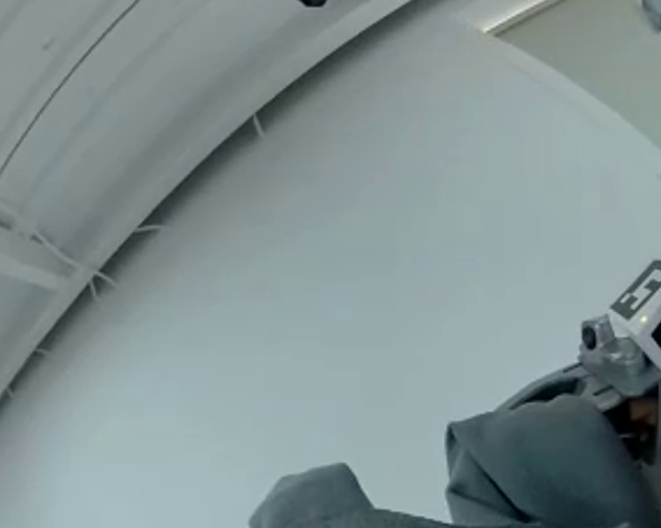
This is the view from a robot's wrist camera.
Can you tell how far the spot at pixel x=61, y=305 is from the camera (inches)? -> Close to 56.3 inches.
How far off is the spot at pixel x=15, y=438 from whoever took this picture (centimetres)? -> 145.4 centimetres or so.
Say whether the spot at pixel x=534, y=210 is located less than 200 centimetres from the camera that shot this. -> yes
